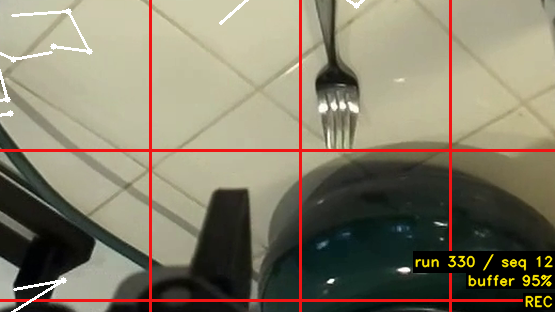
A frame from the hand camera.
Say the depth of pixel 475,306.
approx. 451 mm
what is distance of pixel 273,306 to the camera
approx. 511 mm
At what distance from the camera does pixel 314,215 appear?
approx. 486 mm
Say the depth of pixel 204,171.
approx. 528 mm
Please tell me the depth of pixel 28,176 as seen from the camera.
approx. 485 mm
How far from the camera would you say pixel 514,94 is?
approx. 445 mm
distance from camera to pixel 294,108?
approx. 478 mm
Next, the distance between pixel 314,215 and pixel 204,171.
approx. 87 mm
